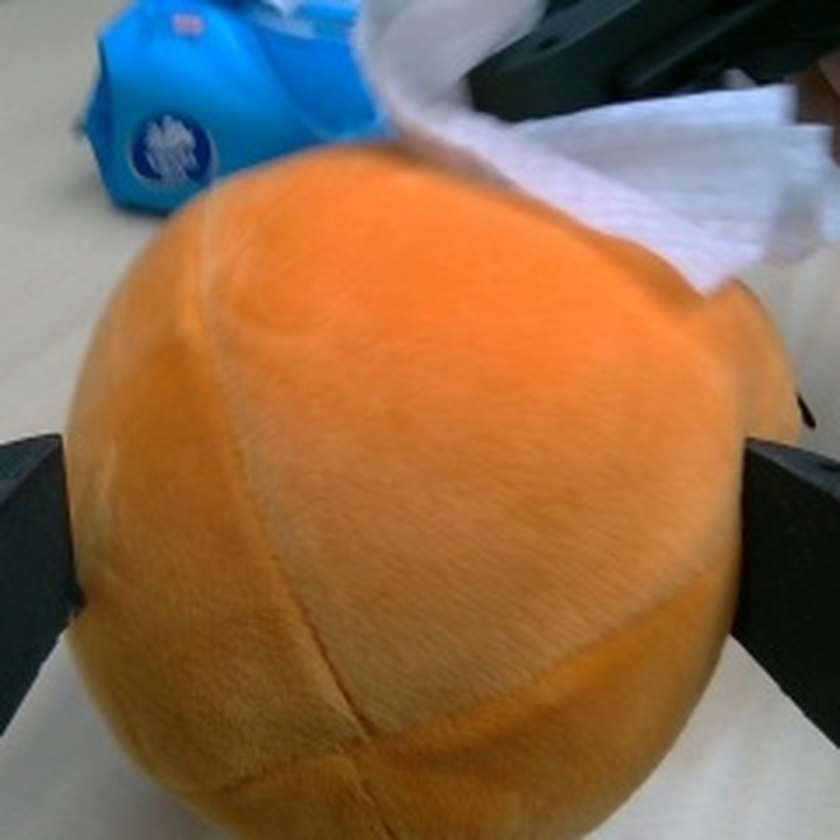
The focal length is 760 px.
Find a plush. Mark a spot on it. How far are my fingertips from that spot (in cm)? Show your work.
Where the fingertips would meet: at (386, 470), depth: about 11.4 cm
Plush: at (421, 400), depth: about 8.7 cm
Ahead = object depth - fingertip depth = 8.7 - 11.4 = -2.7 cm
Right of the fingertips: about 0.2 cm
Down from the fingertips: about -1.0 cm
Total distance = sqrt(ahead^2 + right^2 + down^2) = sqrt((-2.7)^2 + 0.2^2 + (-1.0)^2) = 2.9 cm
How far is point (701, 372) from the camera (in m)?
0.090
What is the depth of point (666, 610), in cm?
8.6
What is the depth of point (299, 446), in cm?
8.7
